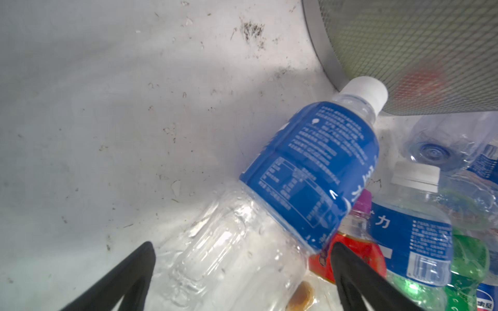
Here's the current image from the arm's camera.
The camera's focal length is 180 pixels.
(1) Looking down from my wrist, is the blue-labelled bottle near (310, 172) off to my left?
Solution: no
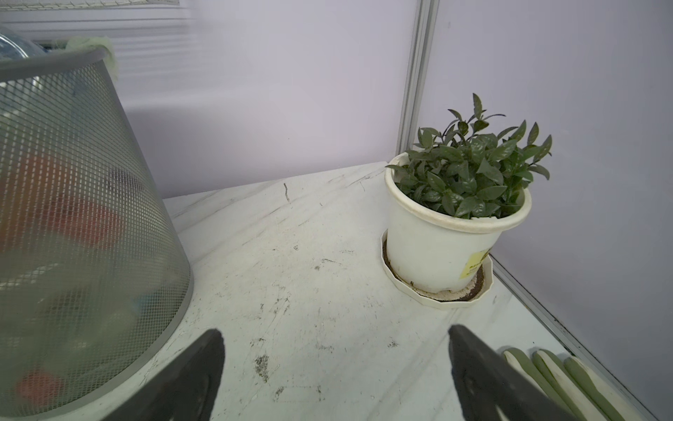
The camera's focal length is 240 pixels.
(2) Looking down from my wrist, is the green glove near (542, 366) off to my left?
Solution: no
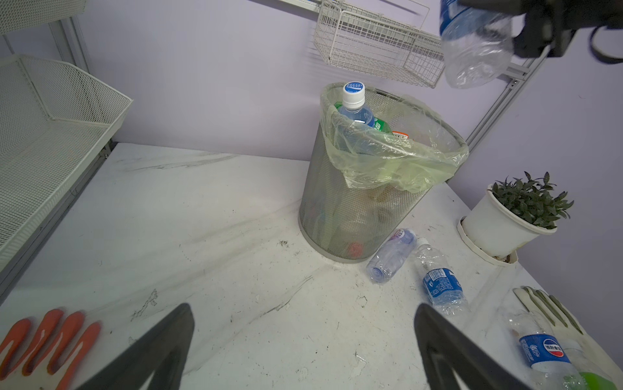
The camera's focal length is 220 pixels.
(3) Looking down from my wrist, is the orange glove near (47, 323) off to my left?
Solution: yes
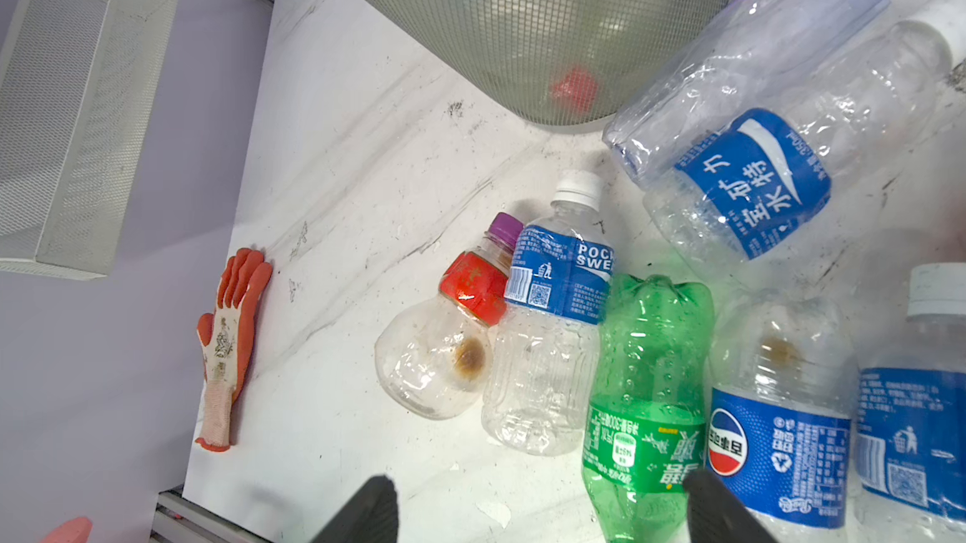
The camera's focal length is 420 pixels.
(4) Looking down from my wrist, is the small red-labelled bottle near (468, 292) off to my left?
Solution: yes
